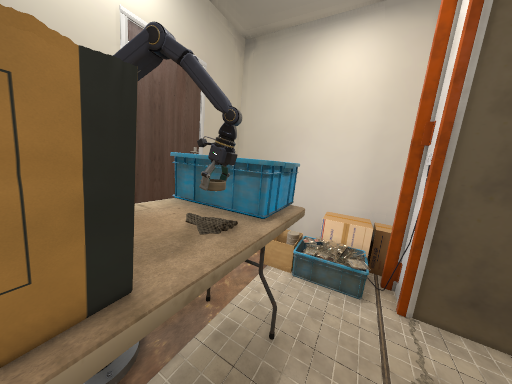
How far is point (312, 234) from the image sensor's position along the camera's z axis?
2.53 m

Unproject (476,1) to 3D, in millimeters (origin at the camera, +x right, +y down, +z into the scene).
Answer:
(1181, -1020, 1006)

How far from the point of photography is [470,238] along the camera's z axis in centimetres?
112.5

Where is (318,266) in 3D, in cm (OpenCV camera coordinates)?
(51.9, 61.9, 156.1)

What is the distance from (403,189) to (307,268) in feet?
3.26

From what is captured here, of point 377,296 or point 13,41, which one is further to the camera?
point 377,296

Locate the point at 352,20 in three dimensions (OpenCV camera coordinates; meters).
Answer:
(1.062, -1.888, 2.067)

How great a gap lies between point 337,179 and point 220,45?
2211mm

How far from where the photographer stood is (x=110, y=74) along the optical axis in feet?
0.77

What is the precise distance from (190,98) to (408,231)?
8.014ft

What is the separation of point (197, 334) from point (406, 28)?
10.242ft

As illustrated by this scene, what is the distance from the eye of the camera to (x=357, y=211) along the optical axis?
2231mm

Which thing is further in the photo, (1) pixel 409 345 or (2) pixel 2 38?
(1) pixel 409 345

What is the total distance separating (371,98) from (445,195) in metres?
1.38

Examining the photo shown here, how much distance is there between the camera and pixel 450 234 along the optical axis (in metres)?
1.17

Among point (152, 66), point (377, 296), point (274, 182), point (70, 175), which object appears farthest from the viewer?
point (377, 296)

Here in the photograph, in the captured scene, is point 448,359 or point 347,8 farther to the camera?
point 347,8

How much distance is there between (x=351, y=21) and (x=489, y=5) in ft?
4.63

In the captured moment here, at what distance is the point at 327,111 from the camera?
7.496ft

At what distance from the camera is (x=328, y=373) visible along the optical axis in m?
0.91

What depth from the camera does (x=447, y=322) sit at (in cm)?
121.6

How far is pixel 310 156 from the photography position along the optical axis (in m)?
2.44

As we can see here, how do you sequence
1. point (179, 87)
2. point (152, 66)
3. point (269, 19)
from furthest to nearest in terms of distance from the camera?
point (269, 19), point (179, 87), point (152, 66)
